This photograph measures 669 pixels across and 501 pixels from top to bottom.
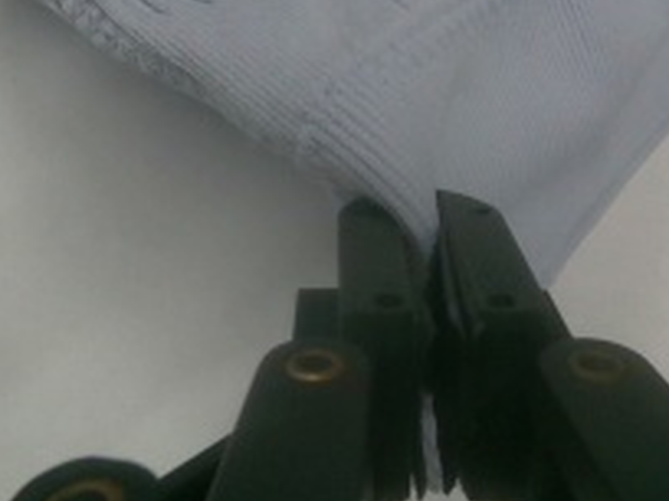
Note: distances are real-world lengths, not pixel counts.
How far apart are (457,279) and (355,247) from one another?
0.052 ft

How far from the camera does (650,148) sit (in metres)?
0.178

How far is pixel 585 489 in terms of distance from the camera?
6.1cm

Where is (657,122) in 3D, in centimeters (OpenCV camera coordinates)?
(8.2, -3.3, 17.8)

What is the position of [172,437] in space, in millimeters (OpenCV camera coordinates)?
(-33, 38, 148)

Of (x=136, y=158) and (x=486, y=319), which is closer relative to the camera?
(x=486, y=319)

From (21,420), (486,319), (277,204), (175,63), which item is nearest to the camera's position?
(486,319)

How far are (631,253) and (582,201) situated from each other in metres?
0.030

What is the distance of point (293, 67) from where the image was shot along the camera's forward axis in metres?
0.120

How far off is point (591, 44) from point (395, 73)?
0.065 m

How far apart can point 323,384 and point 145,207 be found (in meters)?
0.096

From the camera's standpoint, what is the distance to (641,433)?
0.062 metres

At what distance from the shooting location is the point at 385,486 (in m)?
0.080

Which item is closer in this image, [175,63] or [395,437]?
[395,437]

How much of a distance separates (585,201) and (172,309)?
9.9 cm

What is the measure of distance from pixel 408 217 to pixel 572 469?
5.3 centimetres

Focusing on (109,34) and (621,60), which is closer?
(109,34)

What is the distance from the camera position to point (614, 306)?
183mm

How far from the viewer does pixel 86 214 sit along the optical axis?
0.151 m

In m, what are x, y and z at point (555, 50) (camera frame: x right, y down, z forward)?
(0.052, -0.047, 0.162)

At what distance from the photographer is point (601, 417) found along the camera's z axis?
64mm

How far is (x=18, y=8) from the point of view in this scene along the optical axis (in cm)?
15.5

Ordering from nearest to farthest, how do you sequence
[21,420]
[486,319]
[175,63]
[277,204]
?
[486,319]
[175,63]
[21,420]
[277,204]
